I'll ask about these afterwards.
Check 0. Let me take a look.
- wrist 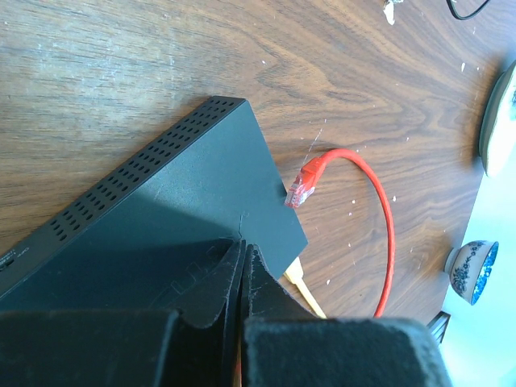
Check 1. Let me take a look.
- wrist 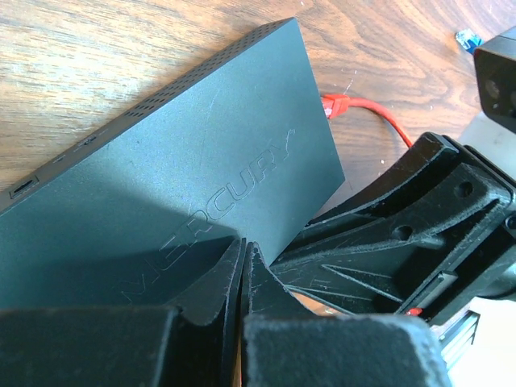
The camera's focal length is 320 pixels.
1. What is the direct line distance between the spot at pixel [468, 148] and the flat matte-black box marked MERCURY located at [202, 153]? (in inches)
Roughly 5.6 inches in a straight line.
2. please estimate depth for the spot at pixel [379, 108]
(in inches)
About 9.7 inches from the camera.
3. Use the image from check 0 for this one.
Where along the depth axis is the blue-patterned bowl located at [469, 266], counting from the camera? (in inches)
20.1 inches from the camera.
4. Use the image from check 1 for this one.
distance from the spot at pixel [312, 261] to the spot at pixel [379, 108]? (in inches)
Close to 5.7 inches.
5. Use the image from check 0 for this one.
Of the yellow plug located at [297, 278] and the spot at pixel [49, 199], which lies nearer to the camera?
The spot at pixel [49, 199] is closer.
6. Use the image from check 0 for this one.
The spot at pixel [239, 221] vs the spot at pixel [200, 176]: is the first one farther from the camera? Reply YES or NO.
YES
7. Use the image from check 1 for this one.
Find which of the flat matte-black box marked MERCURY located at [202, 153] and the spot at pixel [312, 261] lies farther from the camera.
The spot at pixel [312, 261] is the more distant one.
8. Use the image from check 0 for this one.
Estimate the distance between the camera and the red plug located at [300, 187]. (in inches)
6.3 inches from the camera.
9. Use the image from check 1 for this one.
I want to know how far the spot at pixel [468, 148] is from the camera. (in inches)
Close to 6.6 inches.
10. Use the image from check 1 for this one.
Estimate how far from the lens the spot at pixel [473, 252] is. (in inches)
Approximately 6.0 inches.
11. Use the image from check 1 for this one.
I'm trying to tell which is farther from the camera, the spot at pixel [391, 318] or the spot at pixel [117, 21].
I'd go with the spot at pixel [117, 21].
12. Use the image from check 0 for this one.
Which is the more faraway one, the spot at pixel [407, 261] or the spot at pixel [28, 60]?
The spot at pixel [407, 261] is more distant.
